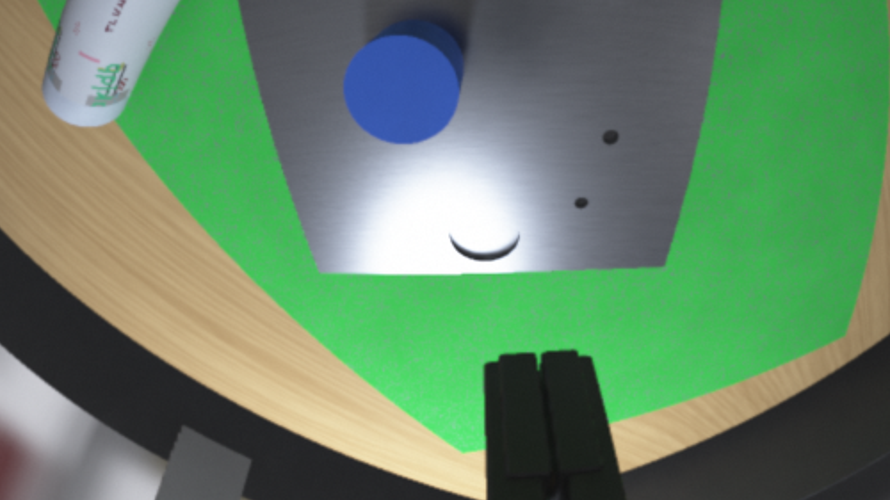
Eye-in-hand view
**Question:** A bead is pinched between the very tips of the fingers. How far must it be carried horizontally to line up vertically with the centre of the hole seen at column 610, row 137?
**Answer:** 2 inches

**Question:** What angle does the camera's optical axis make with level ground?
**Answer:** 49 degrees

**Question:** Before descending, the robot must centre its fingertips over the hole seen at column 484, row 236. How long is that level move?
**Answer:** 2 inches

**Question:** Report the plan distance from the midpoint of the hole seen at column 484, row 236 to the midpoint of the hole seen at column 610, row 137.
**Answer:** 3 inches

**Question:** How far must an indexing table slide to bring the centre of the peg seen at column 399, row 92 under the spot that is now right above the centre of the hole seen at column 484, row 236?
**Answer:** 4 inches

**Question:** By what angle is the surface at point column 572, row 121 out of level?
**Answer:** 0 degrees

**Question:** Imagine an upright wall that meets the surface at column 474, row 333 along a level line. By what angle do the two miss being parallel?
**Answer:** 90 degrees

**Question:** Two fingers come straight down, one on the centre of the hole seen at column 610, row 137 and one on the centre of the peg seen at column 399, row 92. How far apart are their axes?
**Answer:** 4 inches

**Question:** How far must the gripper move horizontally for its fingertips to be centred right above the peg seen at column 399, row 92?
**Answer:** 2 inches

